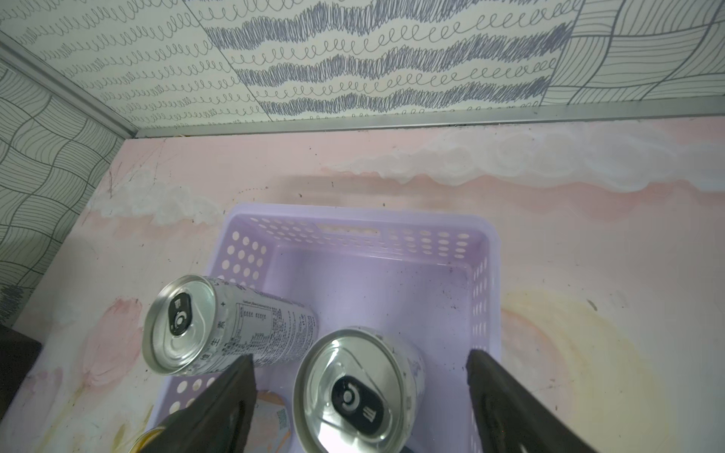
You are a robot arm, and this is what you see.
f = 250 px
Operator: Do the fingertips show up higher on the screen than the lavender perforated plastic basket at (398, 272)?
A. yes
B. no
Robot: B
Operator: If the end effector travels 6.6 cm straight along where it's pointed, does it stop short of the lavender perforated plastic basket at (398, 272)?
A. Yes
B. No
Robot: A
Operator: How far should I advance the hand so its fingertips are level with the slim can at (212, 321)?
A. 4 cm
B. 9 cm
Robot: A
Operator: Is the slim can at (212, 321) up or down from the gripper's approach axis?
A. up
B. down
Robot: B
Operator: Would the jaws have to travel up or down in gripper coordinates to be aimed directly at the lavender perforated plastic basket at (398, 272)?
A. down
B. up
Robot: A
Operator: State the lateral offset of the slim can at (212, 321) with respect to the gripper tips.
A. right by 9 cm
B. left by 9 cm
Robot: B
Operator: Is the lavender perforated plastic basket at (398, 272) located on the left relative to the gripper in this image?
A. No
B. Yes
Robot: A
